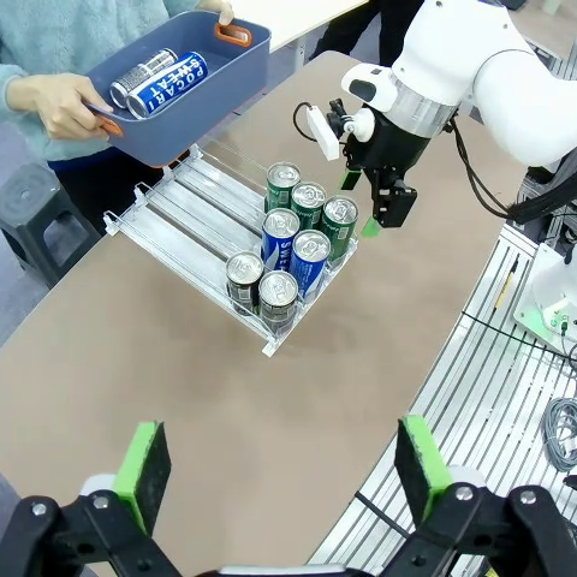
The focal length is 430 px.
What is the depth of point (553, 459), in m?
0.72
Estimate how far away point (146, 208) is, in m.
0.77
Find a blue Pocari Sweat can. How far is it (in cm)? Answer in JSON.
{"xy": [189, 71], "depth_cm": 60.1}
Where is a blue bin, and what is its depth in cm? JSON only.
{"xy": [167, 141], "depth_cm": 58.2}
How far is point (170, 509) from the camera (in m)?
0.55
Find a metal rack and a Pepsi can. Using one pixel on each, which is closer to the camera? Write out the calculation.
Metal rack: at (202, 215), depth ≈ 76.0 cm
Pepsi can: at (283, 222), depth ≈ 59.8 cm
Compare the depths: 59.8 < 76.0
Answer: Pepsi can
